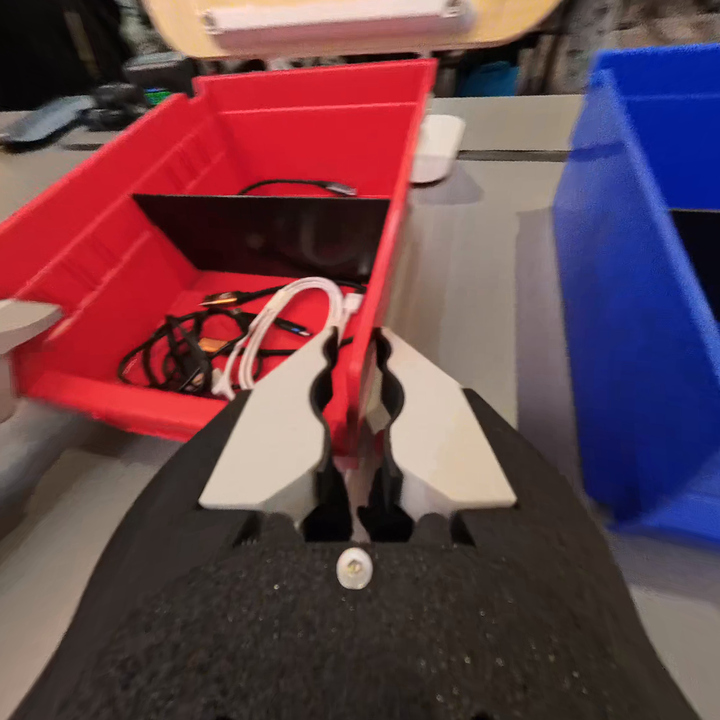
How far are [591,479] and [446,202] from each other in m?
0.27

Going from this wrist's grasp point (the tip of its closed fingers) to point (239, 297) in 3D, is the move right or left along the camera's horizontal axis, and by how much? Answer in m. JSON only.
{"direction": "left", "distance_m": 0.098}

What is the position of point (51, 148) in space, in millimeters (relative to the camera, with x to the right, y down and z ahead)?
(-503, -345, 494)

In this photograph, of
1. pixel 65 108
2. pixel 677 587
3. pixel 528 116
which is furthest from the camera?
pixel 65 108

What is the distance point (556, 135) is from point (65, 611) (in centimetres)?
57.9

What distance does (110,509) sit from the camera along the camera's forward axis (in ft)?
0.58

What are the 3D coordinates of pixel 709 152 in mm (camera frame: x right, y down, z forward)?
(265, -157, 229)

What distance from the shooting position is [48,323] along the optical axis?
0.554 feet

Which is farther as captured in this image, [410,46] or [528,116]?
[528,116]

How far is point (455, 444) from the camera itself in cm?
7.6

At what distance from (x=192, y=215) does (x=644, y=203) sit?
26.6 centimetres

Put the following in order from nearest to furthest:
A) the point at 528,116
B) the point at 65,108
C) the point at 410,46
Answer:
the point at 410,46, the point at 528,116, the point at 65,108

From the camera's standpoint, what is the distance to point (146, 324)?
9.55 inches

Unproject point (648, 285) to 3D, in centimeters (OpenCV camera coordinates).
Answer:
(11.3, -2.9, 11.9)

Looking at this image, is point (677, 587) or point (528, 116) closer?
point (677, 587)

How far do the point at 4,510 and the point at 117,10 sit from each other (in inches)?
104.04

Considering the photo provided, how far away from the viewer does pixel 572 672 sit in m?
0.04

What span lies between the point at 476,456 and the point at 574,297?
0.18 metres

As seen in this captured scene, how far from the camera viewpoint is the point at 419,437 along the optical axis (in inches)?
3.07

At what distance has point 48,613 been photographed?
153 mm

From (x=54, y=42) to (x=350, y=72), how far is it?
119.5 cm

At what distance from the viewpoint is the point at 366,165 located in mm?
292

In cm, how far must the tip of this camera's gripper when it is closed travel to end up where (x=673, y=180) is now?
30.5

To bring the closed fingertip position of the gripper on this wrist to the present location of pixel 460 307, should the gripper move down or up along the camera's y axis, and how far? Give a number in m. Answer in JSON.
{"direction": "up", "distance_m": 0.025}

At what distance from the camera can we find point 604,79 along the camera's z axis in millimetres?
185

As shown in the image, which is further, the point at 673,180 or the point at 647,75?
the point at 673,180

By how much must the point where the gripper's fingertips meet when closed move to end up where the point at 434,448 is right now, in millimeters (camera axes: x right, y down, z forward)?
(19, 37, -77)
